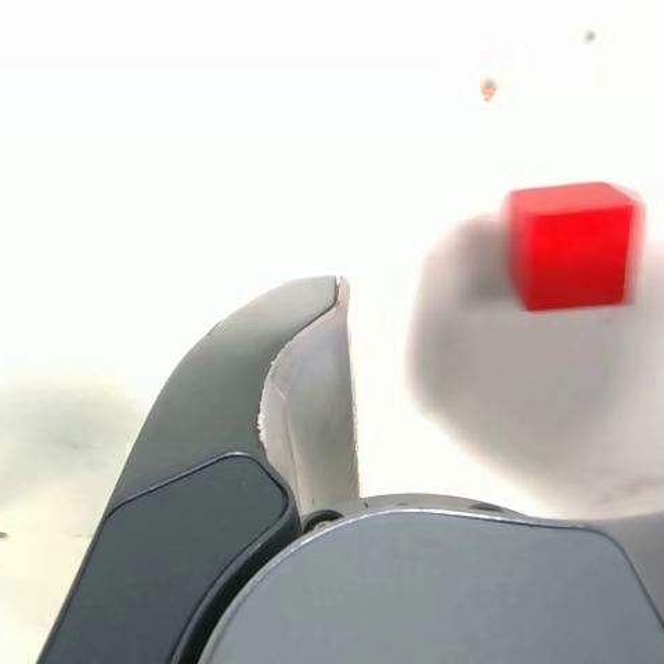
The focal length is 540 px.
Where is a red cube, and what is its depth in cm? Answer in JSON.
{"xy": [576, 252], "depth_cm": 19.8}
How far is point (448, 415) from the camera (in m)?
0.284
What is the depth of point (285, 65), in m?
0.214
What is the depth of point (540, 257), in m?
0.200
